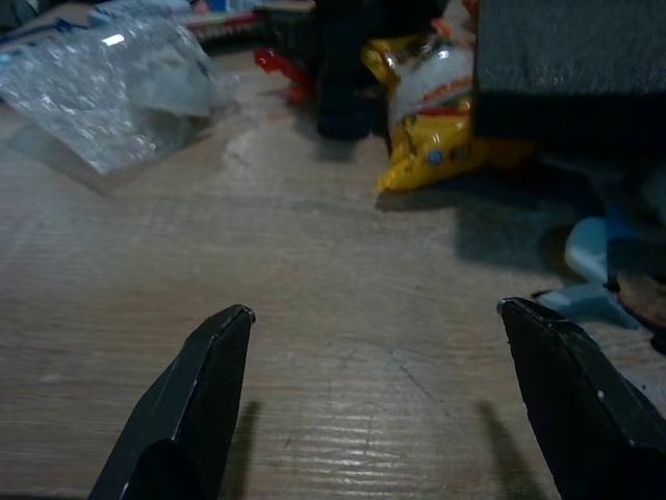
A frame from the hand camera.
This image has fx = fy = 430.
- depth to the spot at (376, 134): 24.0 cm
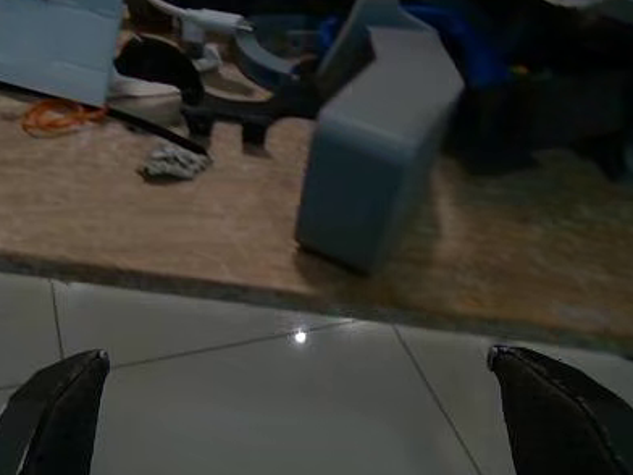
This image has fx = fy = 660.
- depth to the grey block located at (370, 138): 16.3 cm
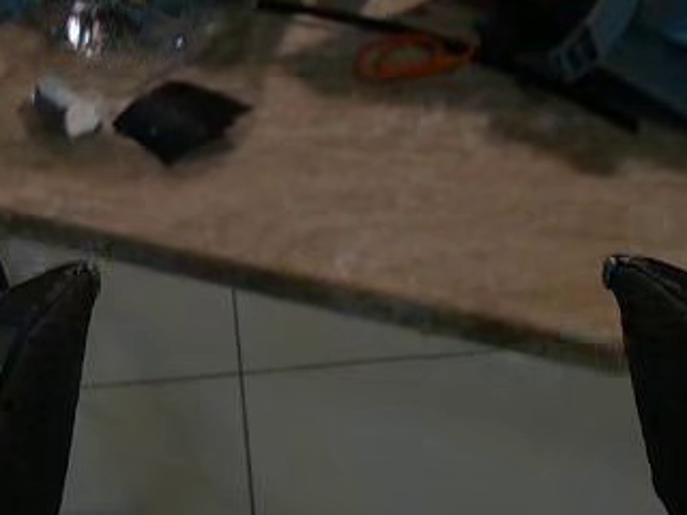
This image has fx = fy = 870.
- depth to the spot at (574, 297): 16.0 cm
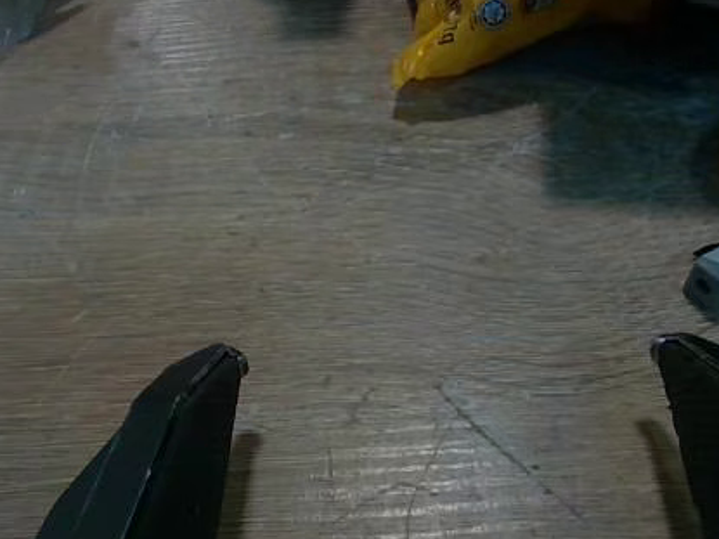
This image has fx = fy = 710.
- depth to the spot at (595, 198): 15.1 cm
